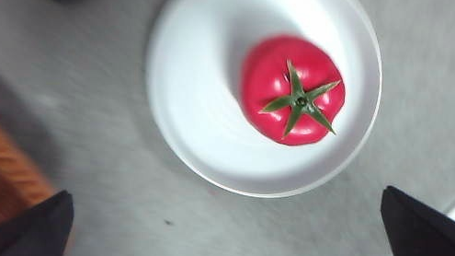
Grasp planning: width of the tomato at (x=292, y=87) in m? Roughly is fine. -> approximately 0.07 m
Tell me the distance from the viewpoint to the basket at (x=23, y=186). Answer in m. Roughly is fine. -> approximately 0.27 m
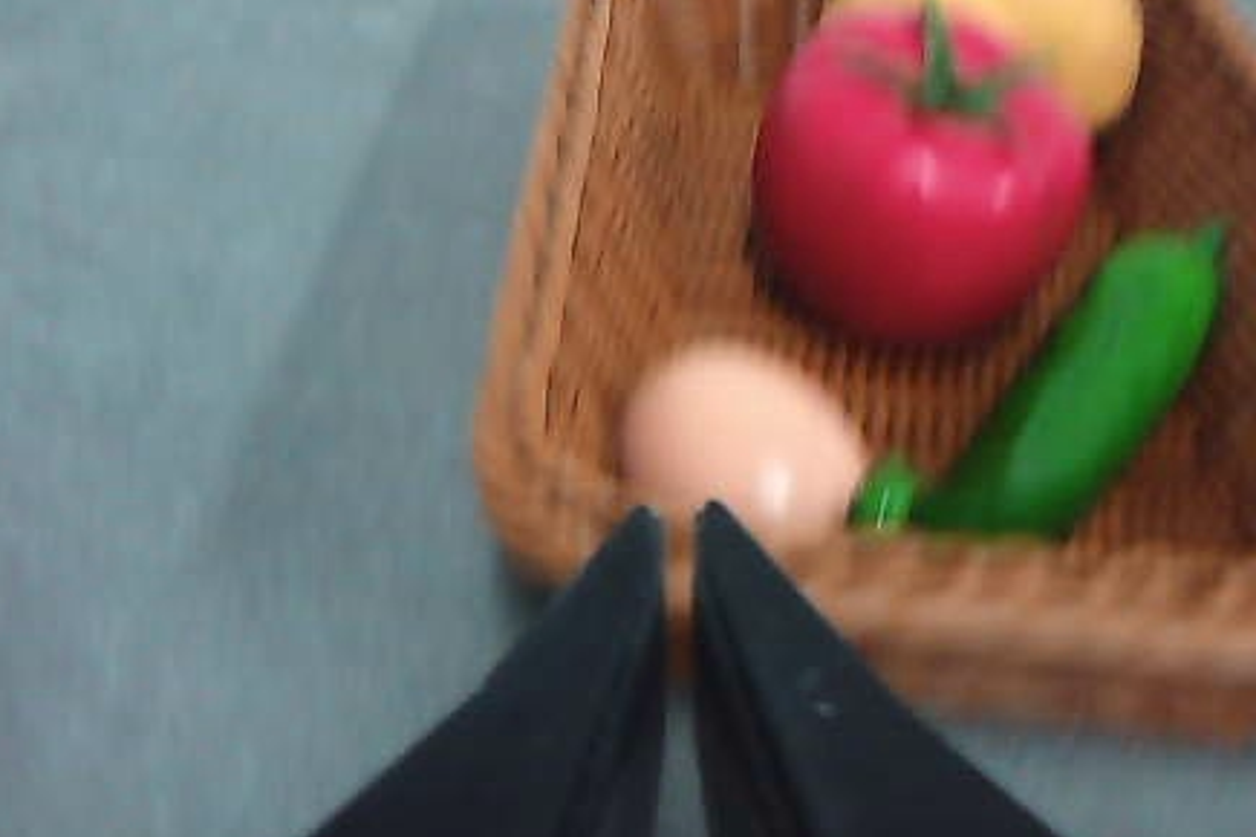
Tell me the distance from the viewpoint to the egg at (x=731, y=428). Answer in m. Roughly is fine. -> approximately 0.25 m
